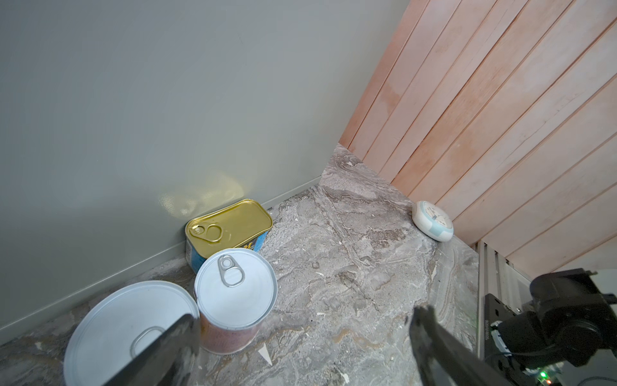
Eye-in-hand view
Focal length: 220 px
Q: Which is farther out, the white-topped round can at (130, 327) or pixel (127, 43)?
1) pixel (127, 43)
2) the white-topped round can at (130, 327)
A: 2
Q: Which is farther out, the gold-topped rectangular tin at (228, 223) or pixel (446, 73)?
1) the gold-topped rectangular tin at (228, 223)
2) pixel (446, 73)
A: 2
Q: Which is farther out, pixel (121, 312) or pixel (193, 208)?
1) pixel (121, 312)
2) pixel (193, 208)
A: 2
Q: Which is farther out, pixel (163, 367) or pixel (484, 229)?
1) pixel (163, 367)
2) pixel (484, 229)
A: 2
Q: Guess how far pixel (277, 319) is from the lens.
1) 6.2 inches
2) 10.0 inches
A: 2
